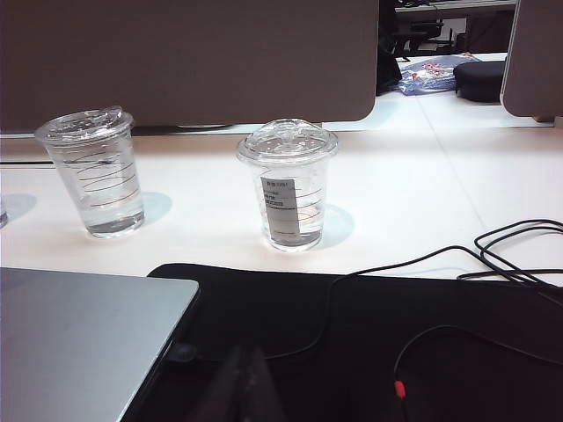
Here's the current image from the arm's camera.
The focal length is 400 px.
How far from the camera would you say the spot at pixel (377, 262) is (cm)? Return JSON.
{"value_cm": 37.9}
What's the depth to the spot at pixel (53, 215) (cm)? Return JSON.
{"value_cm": 50.4}
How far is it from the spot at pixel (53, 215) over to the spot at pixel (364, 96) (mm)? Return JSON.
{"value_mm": 490}
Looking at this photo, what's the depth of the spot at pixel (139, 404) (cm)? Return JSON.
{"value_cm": 24.4}
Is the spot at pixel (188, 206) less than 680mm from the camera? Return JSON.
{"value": true}
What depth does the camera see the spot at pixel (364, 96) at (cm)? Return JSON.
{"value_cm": 66.2}
